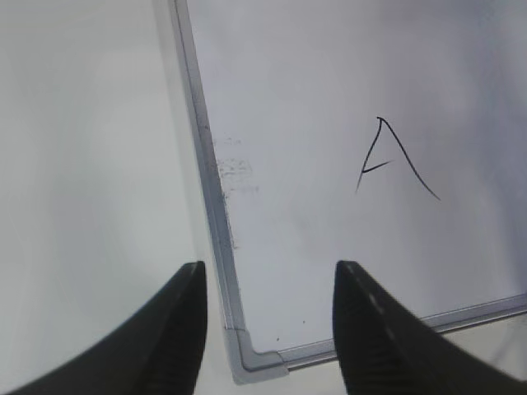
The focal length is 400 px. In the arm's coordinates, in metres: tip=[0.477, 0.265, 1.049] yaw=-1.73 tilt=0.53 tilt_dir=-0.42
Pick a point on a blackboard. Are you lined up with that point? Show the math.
Blackboard: pixel (313, 82)
Spot straight below the gripper: (226, 261)
Offset right in the picture ~ 0.080 m
Offset up in the picture ~ 0.171 m
Picture right, in the arm's axes = (cos(yaw), sin(yaw)) = (cos(-1.73), sin(-1.73)) = (-0.159, -0.987)
Picture up, in the arm's axes = (-sin(yaw), cos(yaw)) = (0.987, -0.159)
Move = offset right * picture right + offset up * picture up = 0.080 * (-0.159, -0.987) + 0.171 * (0.987, -0.159) = (0.156, -0.106) m
Goal = tip + move = (0.477, 0.265) + (0.156, -0.106) = (0.633, 0.159) m
Length of the move = sqrt(0.156**2 + (-0.106)**2) = 0.189 m
Lined up (within 0.02 m)? 0.189 >= 0.02, so no
